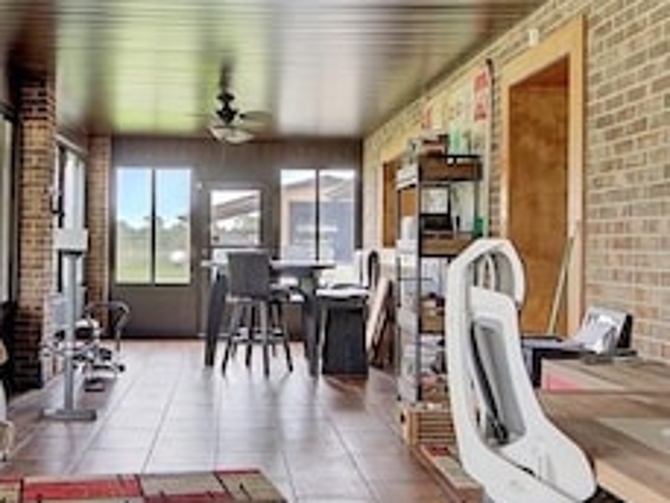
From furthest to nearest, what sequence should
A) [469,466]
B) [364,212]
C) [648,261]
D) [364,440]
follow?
[364,212] > [364,440] > [648,261] > [469,466]

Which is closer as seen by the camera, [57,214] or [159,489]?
[159,489]

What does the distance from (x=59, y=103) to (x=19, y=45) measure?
8.07 ft

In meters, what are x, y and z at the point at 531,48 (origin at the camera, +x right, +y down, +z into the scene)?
(1.07, -1.15, 5.42)

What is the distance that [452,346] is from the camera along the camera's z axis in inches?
80.6

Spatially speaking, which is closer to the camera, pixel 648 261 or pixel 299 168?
pixel 648 261

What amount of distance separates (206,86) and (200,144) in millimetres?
4045

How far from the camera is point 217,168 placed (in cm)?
1191

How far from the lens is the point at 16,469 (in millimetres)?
4606

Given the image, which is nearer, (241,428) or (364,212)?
(241,428)

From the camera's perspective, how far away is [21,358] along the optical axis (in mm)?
7355

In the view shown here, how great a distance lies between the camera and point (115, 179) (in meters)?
11.7

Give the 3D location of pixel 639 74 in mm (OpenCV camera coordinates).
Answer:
(1236, -740, 4075)

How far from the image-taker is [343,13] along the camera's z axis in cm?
537

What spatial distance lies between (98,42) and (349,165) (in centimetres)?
636

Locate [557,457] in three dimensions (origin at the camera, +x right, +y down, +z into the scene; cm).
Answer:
(42, 40, 192)

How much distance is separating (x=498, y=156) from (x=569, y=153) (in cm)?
72

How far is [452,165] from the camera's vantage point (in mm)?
6192

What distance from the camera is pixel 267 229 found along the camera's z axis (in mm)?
12016

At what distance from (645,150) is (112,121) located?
741 centimetres

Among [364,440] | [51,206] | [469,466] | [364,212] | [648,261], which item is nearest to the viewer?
[469,466]

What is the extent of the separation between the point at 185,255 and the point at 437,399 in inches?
267

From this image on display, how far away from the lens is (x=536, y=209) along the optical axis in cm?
563
